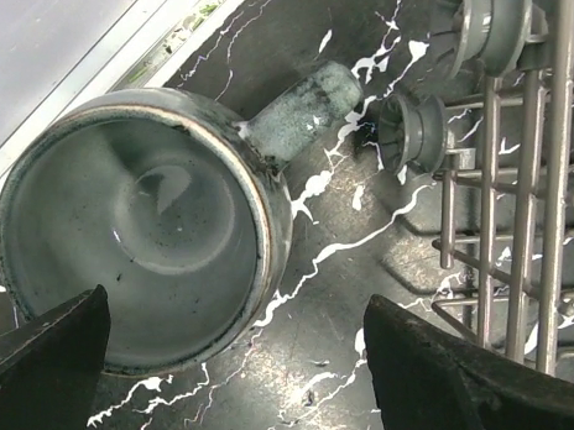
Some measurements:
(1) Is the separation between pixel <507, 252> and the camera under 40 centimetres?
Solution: Yes
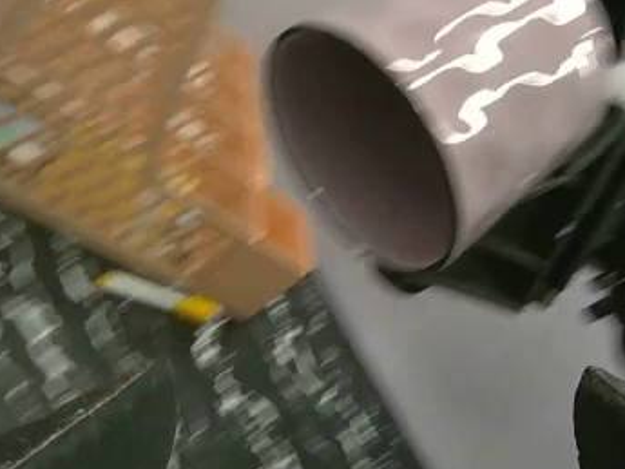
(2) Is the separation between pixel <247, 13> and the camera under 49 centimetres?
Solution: No
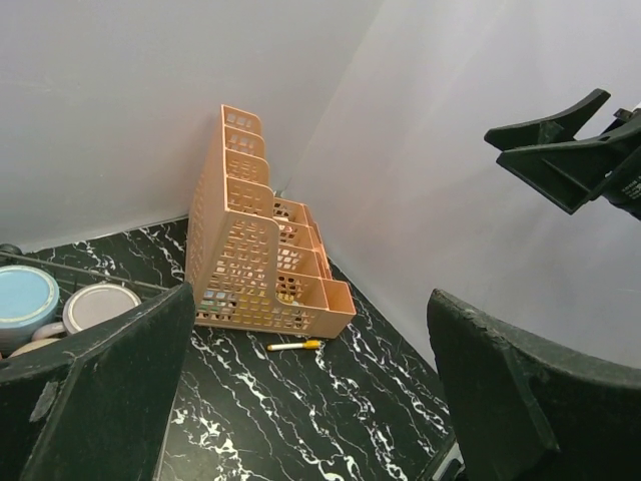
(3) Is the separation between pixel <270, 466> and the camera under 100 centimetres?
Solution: Yes
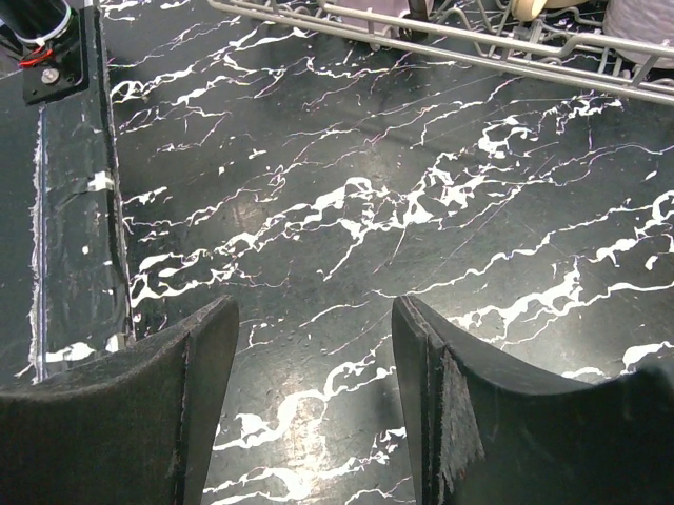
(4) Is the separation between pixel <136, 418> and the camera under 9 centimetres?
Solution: Yes
